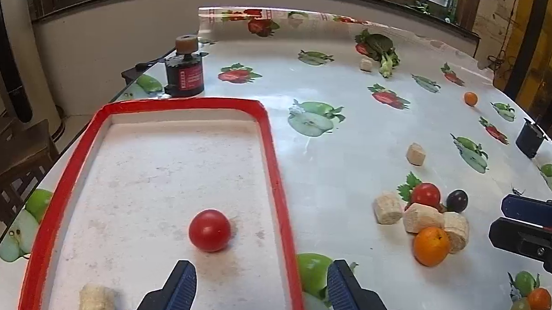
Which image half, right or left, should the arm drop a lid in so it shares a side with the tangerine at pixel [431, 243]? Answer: right
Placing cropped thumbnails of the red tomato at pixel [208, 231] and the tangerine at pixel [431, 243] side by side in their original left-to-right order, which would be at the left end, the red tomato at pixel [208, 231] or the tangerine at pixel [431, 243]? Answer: the red tomato
